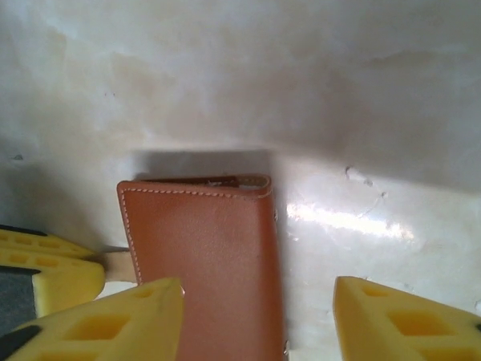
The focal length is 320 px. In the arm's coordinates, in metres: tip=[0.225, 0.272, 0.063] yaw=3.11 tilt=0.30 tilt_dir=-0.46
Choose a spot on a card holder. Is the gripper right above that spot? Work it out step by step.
Card holder: pixel (208, 249)
Spot straight below the gripper: (290, 212)
Error right in the image ≈ -0.033 m
Error up in the image ≈ -0.014 m
Image right, in the arm's axes = (cos(yaw), sin(yaw)) = (cos(3.11), sin(3.11)) = (-1.000, 0.032)
Image up, in the arm's axes = (-sin(yaw), cos(yaw)) = (-0.032, -1.000)
Move = error right × image right + error up × image up = -0.033 × (-1.000, 0.032) + (-0.014) × (-0.032, -1.000) = (0.033, 0.013) m
Target = tip + move = (0.225, 0.272) + (0.033, 0.013) = (0.258, 0.285) m
Length of the move = √(0.033² + 0.013²) = 0.035 m
Lined up (within 0.02 m)? 0.035 ≥ 0.02, so no
